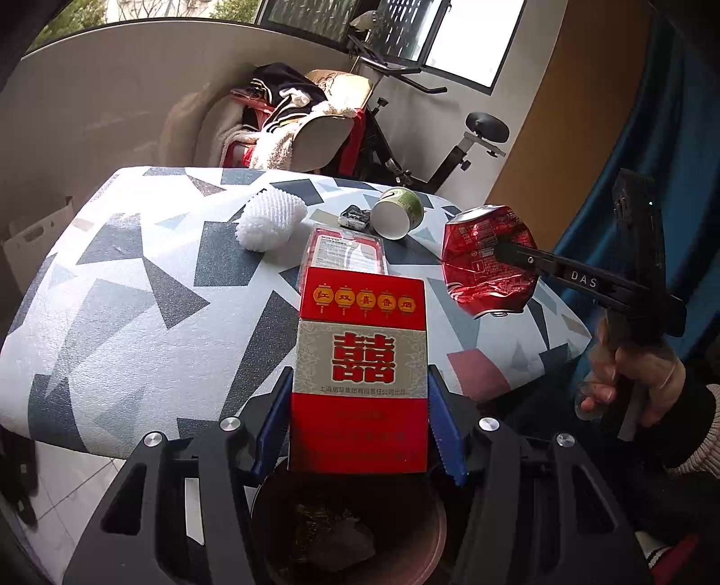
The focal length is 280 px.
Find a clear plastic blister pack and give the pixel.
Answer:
[344,252]

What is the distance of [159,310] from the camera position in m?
0.230

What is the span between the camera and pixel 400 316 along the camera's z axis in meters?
0.120

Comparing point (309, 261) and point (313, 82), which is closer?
point (309, 261)

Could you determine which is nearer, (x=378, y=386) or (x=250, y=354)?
(x=378, y=386)

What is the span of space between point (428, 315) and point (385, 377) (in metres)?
0.251

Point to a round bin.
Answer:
[432, 531]

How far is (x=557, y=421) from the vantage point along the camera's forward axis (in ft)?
0.915

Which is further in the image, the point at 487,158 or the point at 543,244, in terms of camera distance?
the point at 487,158

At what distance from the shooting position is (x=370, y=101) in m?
1.168

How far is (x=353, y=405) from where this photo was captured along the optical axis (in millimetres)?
103

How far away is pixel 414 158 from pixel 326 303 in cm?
158.4

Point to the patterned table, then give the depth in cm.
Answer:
[135, 293], 23.1 cm

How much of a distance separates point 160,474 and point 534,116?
1007 millimetres

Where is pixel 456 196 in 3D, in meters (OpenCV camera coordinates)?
(0.541, -0.567, 1.386)

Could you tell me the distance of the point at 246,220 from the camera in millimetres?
306

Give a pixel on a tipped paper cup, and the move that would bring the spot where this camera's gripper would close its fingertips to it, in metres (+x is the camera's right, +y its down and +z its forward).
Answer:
[398, 214], offset (0.065, -0.171, 0.296)

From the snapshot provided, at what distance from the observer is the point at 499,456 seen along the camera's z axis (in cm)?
6.0

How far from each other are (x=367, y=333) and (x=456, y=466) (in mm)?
64

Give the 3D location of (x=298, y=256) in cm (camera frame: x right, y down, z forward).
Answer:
(-8.0, -5.6, 35.9)

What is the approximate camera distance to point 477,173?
124.4cm

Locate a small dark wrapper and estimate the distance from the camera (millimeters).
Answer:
[354, 218], 444 millimeters
